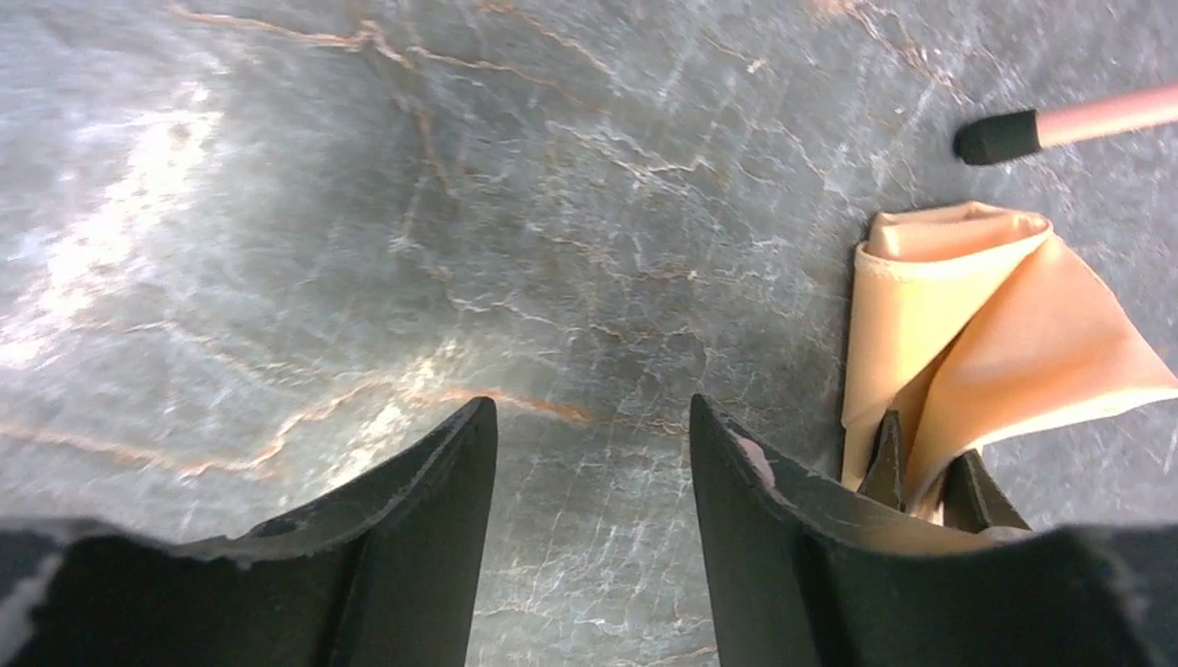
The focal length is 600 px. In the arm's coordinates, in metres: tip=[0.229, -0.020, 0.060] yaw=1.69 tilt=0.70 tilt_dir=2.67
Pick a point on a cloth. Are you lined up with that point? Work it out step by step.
Cloth: pixel (999, 348)
Where the gripper would land if lowered vertically: (522, 346)
Gap right in the picture: about 0.186 m
Gap up in the picture: about -0.017 m
Picture right, in the arm's axes = (cos(yaw), sin(yaw)) = (cos(1.69), sin(1.69)) = (-0.119, 0.993)
Picture up, in the arm's axes = (-sin(yaw), cos(yaw)) = (-0.993, -0.119)
Move = gap right * picture right + gap up * picture up = 0.186 * (-0.119, 0.993) + (-0.017) * (-0.993, -0.119) = (-0.005, 0.187) m
Target = tip + move = (0.229, -0.020) + (-0.005, 0.187) = (0.224, 0.167) m
Distance to move = sqrt((-0.005)^2 + 0.187^2) = 0.187 m
Lined up (within 0.02 m)? 0.187 >= 0.02, so no
